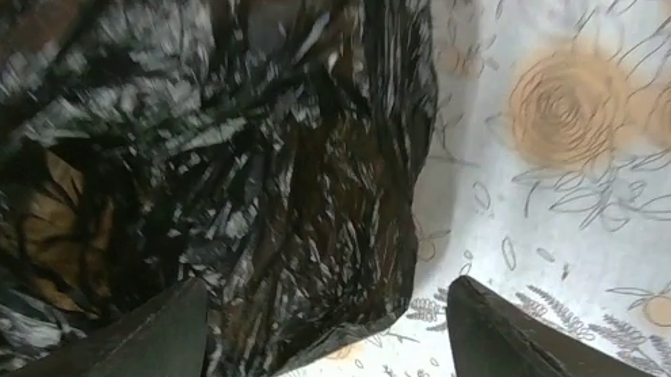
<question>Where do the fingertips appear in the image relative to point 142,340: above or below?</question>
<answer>In the image, the fingertips are above point 142,340.</answer>
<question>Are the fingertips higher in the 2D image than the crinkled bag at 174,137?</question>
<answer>No.</answer>
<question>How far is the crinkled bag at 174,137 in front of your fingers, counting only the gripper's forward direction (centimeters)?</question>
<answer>7.2 centimetres along the approach axis.</answer>
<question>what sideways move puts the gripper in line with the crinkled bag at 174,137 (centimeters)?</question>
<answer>Close to 5.4 centimetres left.</answer>
